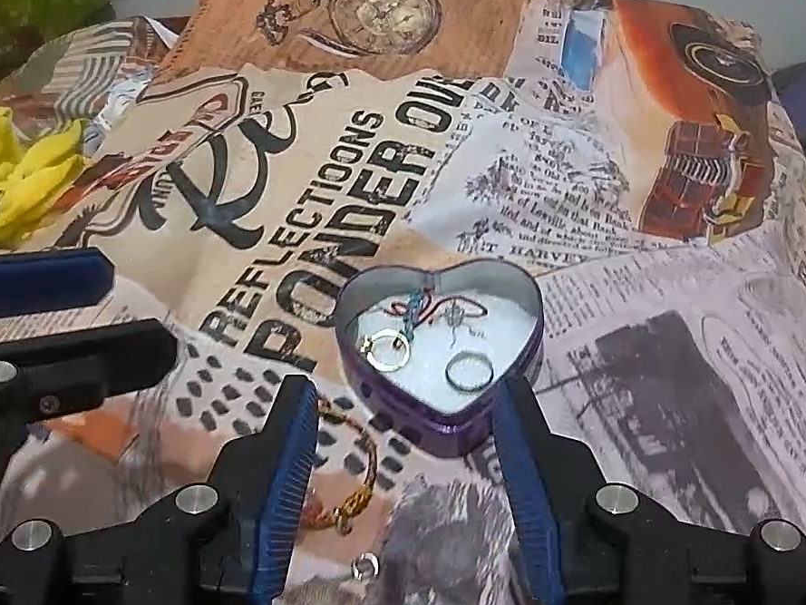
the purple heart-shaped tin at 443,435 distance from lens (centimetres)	22.9
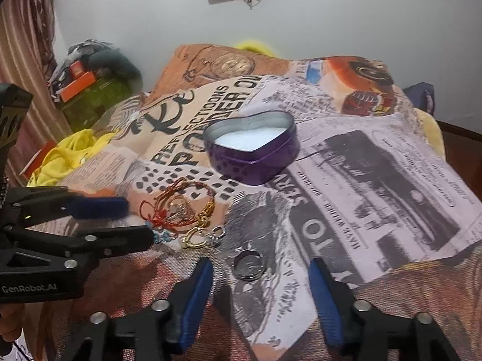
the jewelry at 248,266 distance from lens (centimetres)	14.6
